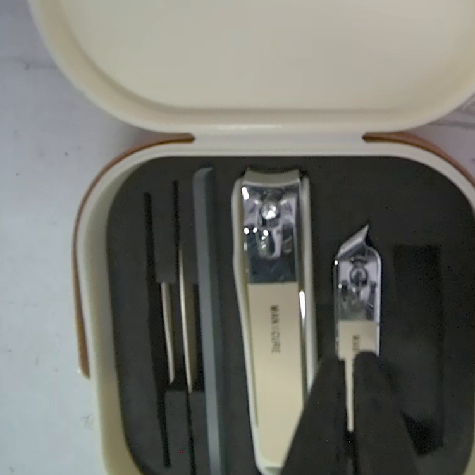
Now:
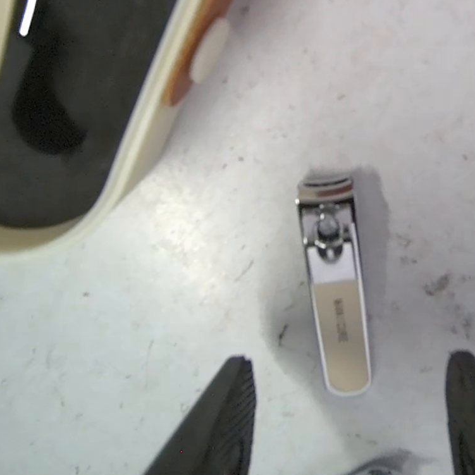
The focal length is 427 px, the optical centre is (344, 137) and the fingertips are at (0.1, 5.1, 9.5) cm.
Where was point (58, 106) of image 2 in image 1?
[414, 422]
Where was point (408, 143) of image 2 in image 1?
out of view
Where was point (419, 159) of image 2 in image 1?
out of view
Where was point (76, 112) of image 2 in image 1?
[422, 420]
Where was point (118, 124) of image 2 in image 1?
[464, 419]
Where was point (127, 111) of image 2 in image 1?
[463, 405]
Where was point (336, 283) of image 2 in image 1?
out of view
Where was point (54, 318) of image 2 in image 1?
out of view
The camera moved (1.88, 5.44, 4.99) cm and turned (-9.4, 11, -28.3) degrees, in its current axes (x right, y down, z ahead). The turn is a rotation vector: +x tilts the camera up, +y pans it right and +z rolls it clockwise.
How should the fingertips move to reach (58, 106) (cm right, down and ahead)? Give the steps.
Match in image 1: (414, 422)
Lens distortion: small, but non-square pixels can throw off triangulation
Depth ≈ 7.8 cm
Right of the camera = (x - centre x) × depth / focal length = (58 - 344) × 7.8 / 427 = -5.2 cm
Down from the camera = (y - centre y) × depth / focal length = (106 - 137) × 7.8 / 427 = -0.6 cm
Offset = (right, down, depth) - fingertips = (-5.2, -0.6, 7.8) - (0.1, 5.1, 9.5) = (-5.3, -5.7, -1.7) cm
Would the fingertips close on that exact spot? no
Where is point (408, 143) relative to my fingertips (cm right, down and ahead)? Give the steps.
Match in image 1: out of view, so can't triangulate
Depth ≈ 9.6 cm
Right of the camera = (x - centre x) × depth / focal length = (408 - 344) × 9.6 / 427 = 1.4 cm
Down from the camera = (y - centre y) × depth / focal length = (143 - 137) × 9.6 / 427 = 0.1 cm
Offset = (right, down, depth) - fingertips = (1.4, 0.1, 9.6) - (0.1, 5.1, 9.5) = (1.3, -5.0, 0.1) cm
Would the fingertips close on that exact spot? no
